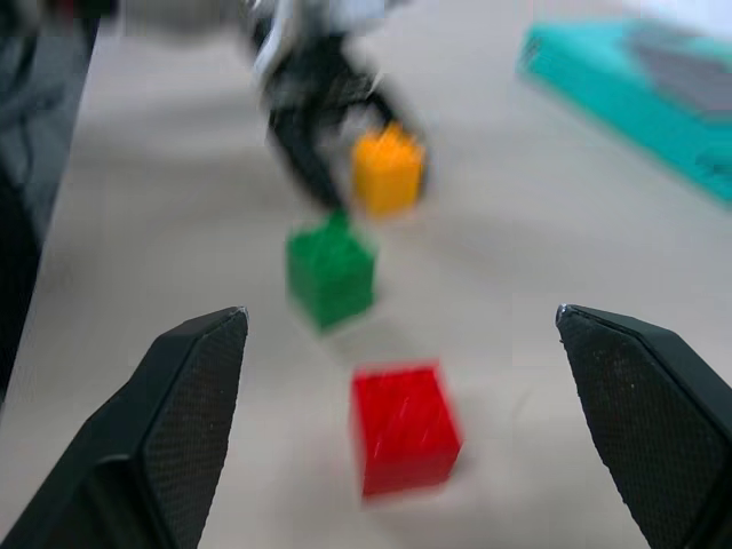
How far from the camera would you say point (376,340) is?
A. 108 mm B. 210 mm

B

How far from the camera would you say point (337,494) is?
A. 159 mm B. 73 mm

A

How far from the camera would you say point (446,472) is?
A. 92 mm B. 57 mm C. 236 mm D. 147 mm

D

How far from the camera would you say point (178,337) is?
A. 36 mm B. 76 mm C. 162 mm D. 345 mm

B

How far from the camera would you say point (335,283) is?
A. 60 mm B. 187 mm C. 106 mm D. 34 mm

B

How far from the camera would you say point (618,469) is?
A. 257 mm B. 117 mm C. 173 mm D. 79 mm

D

